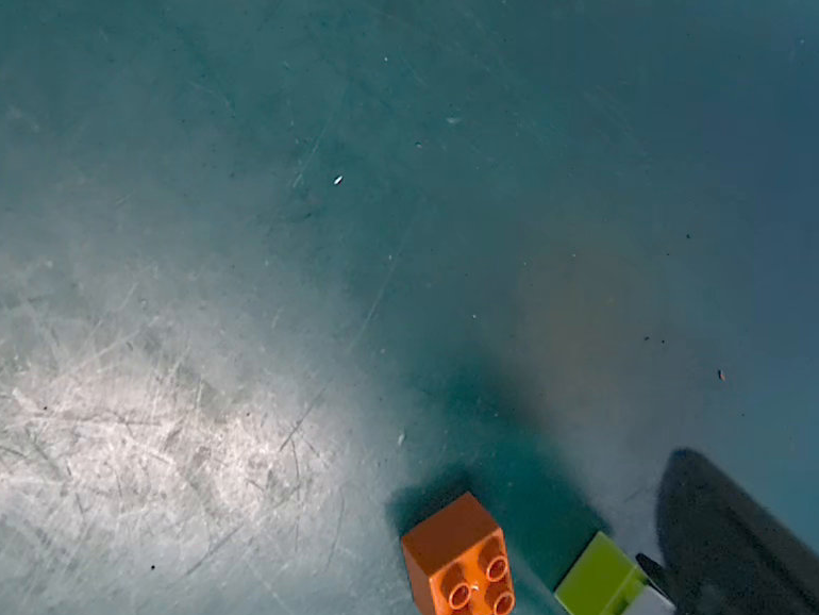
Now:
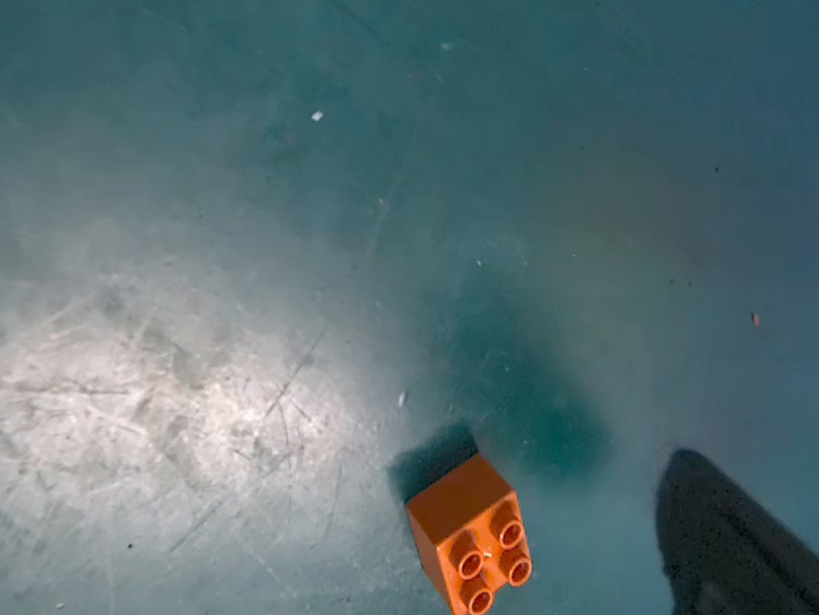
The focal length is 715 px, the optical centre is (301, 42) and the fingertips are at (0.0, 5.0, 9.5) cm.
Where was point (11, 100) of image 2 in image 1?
[79, 160]
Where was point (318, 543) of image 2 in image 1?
[320, 571]
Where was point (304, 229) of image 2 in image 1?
[322, 281]
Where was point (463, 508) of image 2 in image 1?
[454, 542]
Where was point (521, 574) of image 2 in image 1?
[505, 606]
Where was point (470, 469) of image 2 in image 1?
[461, 506]
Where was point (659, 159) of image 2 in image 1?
[637, 226]
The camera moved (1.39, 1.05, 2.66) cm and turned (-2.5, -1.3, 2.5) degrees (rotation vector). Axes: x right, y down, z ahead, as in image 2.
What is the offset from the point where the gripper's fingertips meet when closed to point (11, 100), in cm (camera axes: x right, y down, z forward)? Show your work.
Same point in image 1: (79, 160)
Lens distortion: small
Without the rotation = (79, 160) rotated by (2.5, 1.3, -2.5) degrees = (103, 137)
Disparity in x = 103 − 11 = 92 px
Pixels from centre = 103 − 301 = -198 px
Depth = (focal length × move right − pixels from centre × move ahead) / disparity = (715 × 1.39 − (-198) × 2.66) / 92 = (993.85 − (-526.68)) / 92 = 1520.53 / 92 = 16.5 cm
Right of the camera = (x − centre x) × depth / focal length = (11 − 301) × 16.5 / 715 = -6.7 cm
Down from the camera = (y − centre y) × depth / focal length = (100 − 42) × 16.5 / 715 = 1.3 cm
From the fingertips = (right, down, depth) − fingertips = (-6.7, 1.3, 16.5) − (0.0, 5.0, 9.5) = (-6.7, -3.7, 7.0) cm
Would closing now pinch that exact spot? no
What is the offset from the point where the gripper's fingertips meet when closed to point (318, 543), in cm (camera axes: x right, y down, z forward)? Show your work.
Same point in image 1: (320, 571)
Lens distortion: small
Without the rotation = (320, 571) rotated by (2.5, 1.3, -2.5) degrees = (357, 523)
Disparity in x = 357 − 318 = 39 px
Pixels from centre = 357 − 301 = 56 px
Depth = (focal length × move right − pixels from centre × move ahead) / disparity = (715 × 1.39 − 56 × 2.66) / 39 = (993.85 − 148.96) / 39 = 844.89 / 39 = 21.7 cm
Right of the camera ≈ 0.5 cm
Down from the camera ≈ 14.2 cm
From the fingertips = (right, down, depth) − fingertips = (0.5, 14.2, 21.7) − (0.0, 5.0, 9.5) = (0.5, 9.2, 12.2) cm
Would closing now pinch that exact spot? no
